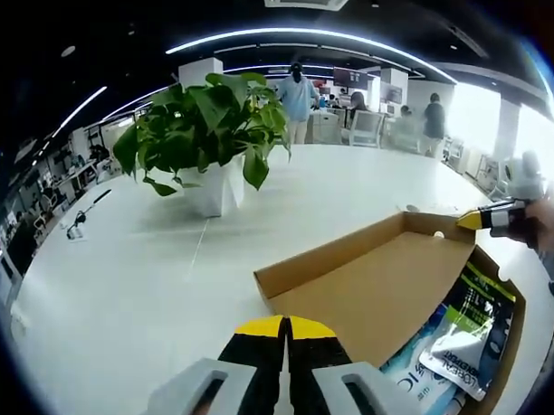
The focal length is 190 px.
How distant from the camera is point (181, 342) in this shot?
0.581ft

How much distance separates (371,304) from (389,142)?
10.672ft

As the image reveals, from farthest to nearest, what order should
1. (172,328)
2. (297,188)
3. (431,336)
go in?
(297,188)
(172,328)
(431,336)

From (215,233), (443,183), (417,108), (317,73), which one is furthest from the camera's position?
(317,73)

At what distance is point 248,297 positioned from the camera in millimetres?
239

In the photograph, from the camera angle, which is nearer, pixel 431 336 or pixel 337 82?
pixel 431 336

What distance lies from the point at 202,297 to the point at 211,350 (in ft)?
0.276

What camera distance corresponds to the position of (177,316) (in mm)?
208

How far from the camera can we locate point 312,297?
0.200m

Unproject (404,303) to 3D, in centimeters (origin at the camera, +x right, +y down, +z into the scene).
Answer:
(12.3, 9.0, 13.6)

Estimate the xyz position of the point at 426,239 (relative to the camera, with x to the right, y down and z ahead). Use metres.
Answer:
(0.252, 0.046, 0.245)

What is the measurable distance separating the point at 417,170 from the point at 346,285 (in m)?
0.722

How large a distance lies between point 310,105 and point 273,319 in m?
2.669

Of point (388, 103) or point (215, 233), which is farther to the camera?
point (388, 103)

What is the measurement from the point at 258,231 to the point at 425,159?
3.313 ft

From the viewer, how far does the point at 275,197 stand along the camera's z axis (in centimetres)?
46.2

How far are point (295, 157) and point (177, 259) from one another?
557mm

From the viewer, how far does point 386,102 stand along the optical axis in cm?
259.4

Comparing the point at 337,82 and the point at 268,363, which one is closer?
the point at 268,363

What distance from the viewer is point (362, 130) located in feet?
7.069

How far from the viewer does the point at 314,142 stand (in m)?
2.747

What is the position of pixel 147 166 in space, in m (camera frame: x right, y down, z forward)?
(-0.239, -0.082, 0.287)

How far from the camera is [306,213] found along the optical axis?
0.397 metres
